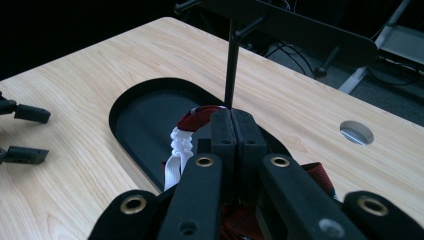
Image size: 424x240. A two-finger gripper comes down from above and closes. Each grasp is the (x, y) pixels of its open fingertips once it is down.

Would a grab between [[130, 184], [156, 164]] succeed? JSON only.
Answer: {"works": true}

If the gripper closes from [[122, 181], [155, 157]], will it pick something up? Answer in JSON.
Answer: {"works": true}

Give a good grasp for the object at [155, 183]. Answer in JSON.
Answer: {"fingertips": [[129, 174], [147, 161]]}

